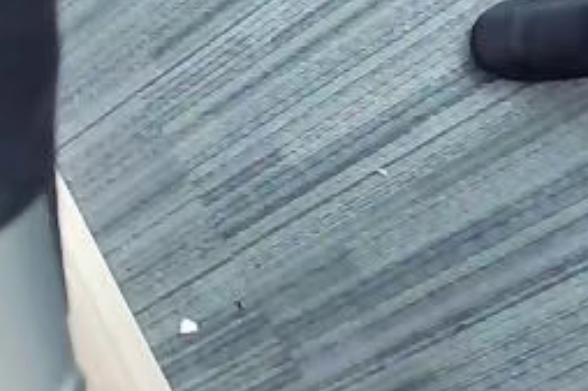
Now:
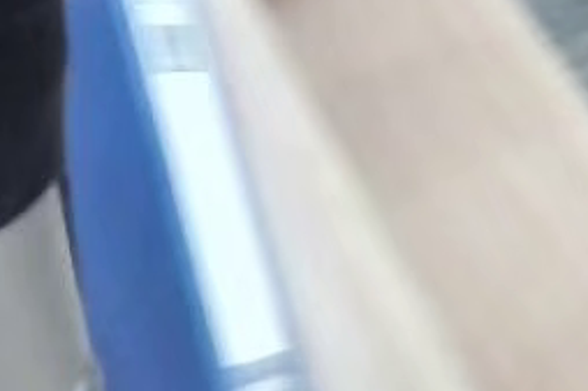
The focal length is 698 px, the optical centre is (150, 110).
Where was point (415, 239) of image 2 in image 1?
out of view
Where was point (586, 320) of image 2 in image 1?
hidden
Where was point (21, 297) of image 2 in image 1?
on the gripper
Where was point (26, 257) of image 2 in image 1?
on the gripper
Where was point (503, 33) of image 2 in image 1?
out of view
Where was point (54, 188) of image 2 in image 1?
on the gripper
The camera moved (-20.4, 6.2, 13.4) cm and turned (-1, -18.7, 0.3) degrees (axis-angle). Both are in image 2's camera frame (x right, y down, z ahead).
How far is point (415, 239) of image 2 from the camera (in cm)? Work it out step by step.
Same point in image 1: out of view, so can't triangulate
Estimated depth ≈ 57.4 cm
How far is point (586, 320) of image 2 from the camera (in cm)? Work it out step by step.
Same point in image 1: hidden, so can't triangulate
Estimated depth ≈ 49.8 cm
